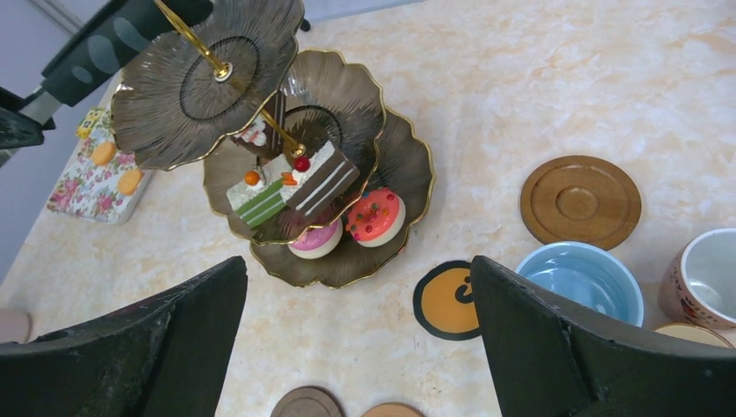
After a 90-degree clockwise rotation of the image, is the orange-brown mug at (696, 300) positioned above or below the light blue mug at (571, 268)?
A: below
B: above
A
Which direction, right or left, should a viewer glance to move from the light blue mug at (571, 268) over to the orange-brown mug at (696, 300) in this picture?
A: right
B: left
A
